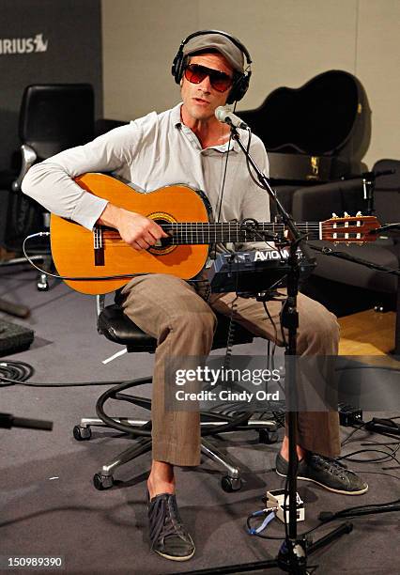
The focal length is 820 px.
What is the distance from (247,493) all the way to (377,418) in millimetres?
804

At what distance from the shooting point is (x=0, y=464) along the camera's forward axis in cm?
278

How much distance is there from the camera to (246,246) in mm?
2809

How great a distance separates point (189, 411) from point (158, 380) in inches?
5.0

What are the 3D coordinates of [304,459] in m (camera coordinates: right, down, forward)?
(0.34, 0.57, 2.68)

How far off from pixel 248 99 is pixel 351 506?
3869 millimetres

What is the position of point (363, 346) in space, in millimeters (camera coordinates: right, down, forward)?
(832, 298, 4145)

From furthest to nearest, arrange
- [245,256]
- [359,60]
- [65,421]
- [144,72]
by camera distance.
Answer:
[144,72] → [359,60] → [65,421] → [245,256]

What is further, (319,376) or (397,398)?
(397,398)

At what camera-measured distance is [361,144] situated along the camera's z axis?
17.3ft

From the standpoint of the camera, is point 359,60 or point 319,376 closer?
point 319,376

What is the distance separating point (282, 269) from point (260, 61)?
12.3ft

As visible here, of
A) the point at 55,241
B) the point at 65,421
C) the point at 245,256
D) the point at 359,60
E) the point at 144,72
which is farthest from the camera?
the point at 144,72

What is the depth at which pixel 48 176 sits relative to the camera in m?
2.67

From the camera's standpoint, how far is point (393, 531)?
2.38 meters

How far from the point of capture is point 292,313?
2.03m

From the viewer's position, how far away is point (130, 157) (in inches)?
108

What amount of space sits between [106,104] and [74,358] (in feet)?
11.2

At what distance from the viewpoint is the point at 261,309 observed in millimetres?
2621

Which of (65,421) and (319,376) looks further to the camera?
(65,421)

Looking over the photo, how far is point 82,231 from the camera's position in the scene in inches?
105

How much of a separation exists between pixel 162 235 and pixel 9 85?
175 inches

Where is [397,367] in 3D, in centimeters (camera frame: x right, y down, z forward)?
(92, 37, 380)
